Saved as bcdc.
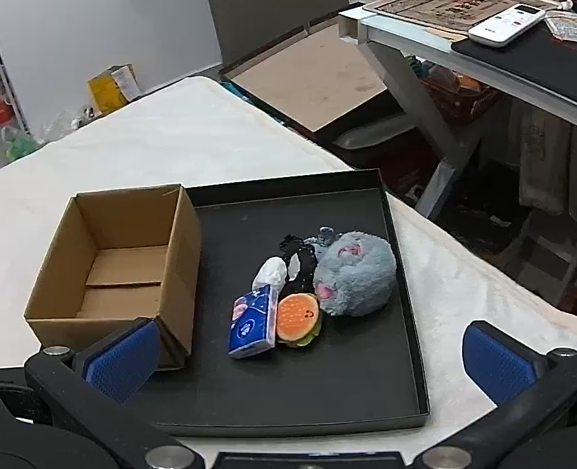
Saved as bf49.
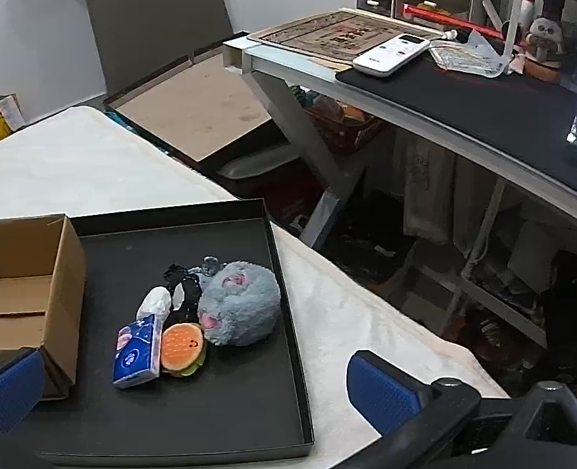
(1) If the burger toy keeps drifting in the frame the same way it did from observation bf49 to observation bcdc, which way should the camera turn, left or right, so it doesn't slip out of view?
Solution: Right.
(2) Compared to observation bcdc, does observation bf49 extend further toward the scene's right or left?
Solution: Right.
